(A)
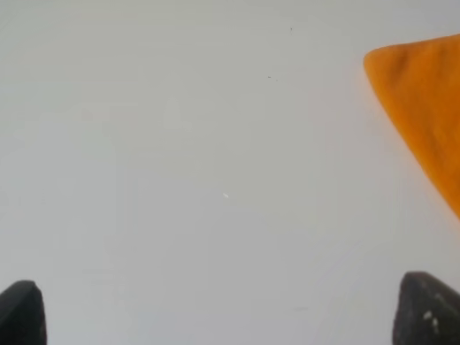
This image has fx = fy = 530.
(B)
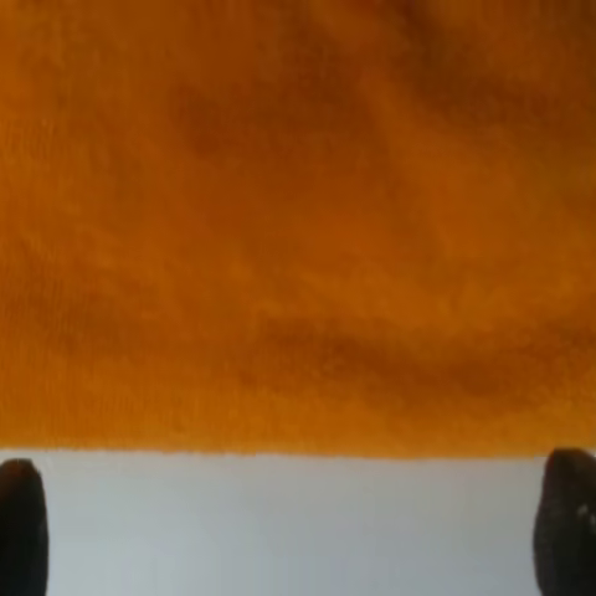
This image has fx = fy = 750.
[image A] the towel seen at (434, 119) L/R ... right
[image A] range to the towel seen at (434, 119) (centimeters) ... 47
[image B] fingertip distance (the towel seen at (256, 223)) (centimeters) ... 7
